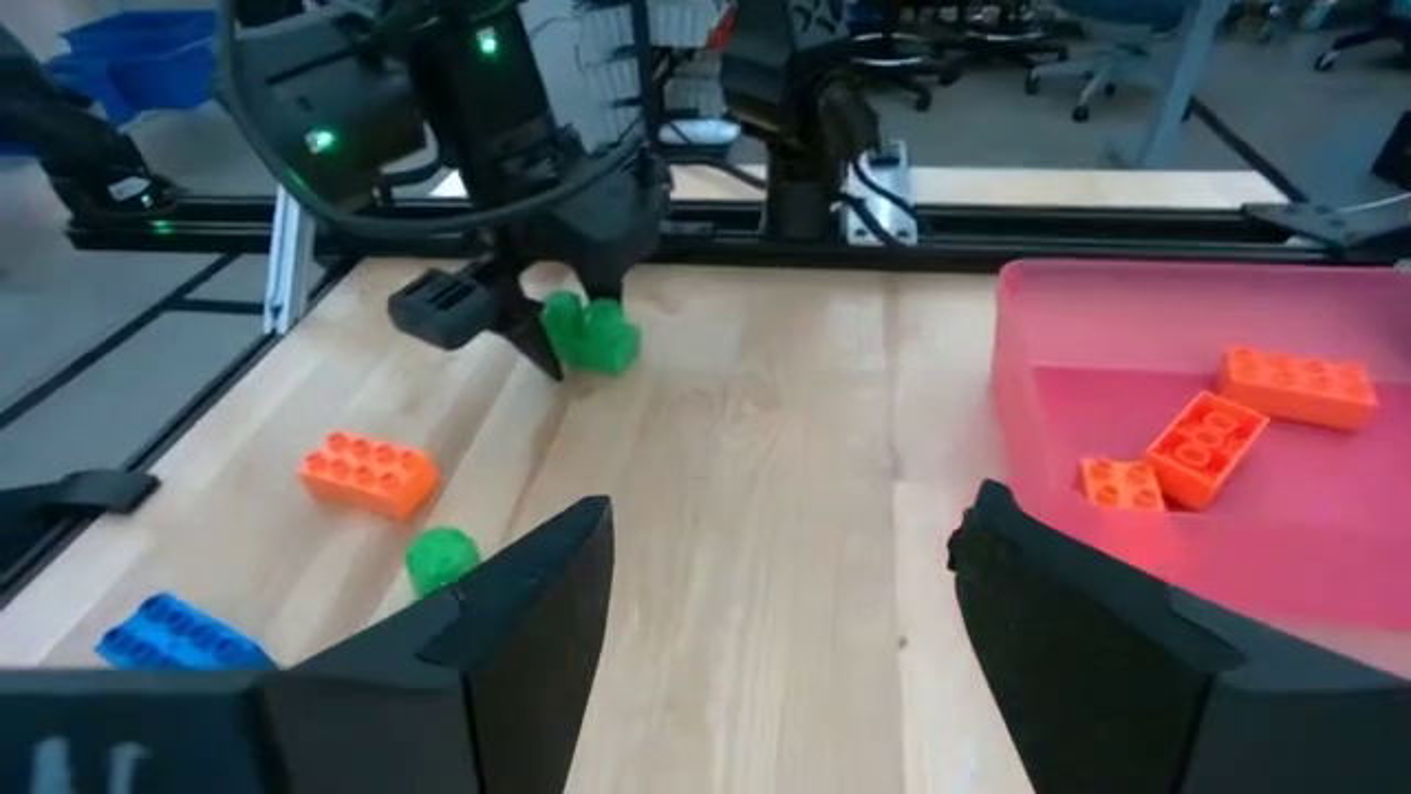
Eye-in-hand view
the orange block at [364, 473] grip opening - 3.5 centimetres.
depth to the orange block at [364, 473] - 35.8 centimetres.
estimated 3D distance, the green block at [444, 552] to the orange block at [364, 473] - 9.4 centimetres.
